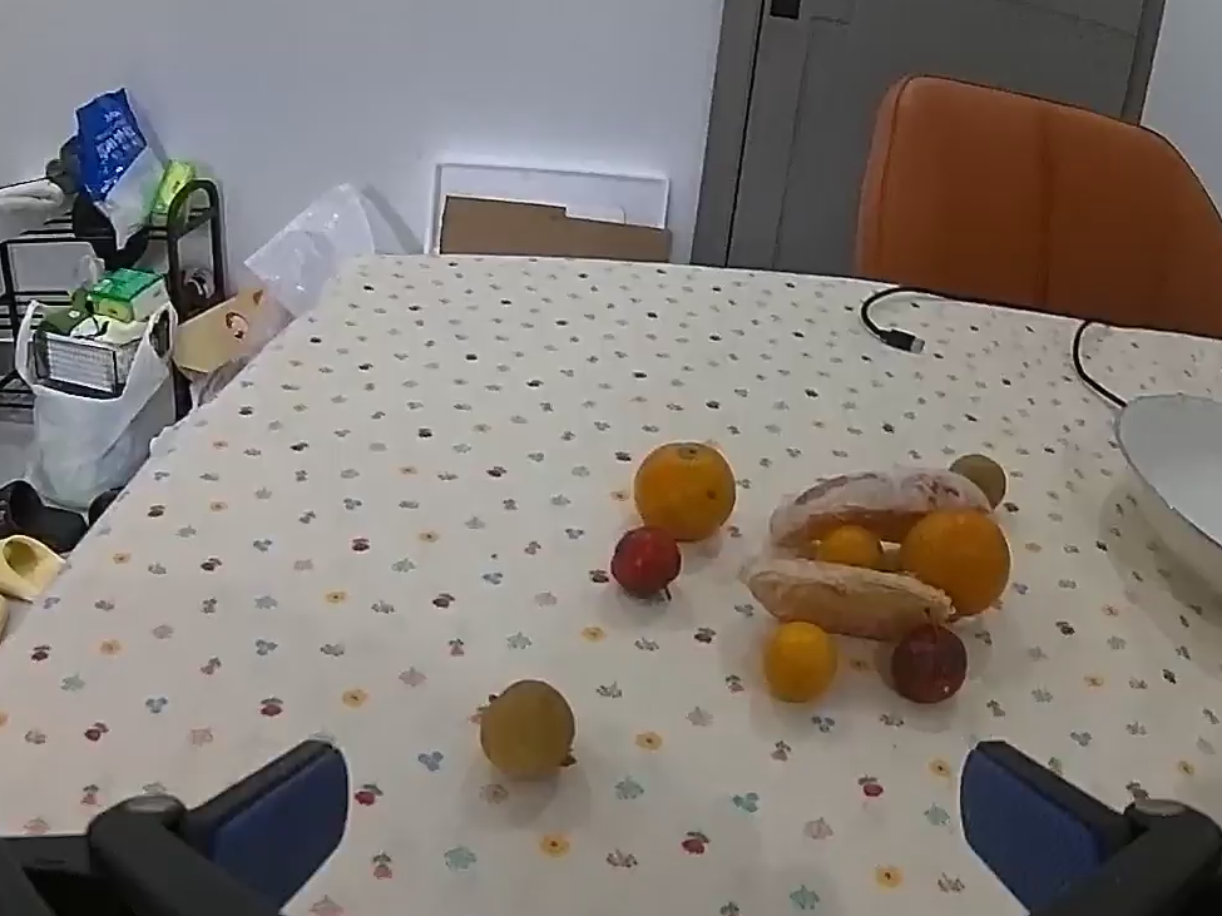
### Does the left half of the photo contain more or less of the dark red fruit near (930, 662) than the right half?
less

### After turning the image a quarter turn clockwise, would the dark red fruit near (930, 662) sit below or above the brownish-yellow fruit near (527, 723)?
below

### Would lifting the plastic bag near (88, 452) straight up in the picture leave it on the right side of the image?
no

